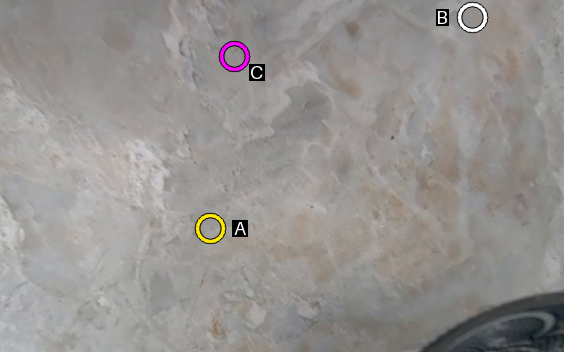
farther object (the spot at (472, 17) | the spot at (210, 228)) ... the spot at (472, 17)
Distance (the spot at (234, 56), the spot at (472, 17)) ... 8 cm
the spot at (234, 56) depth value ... 14 cm
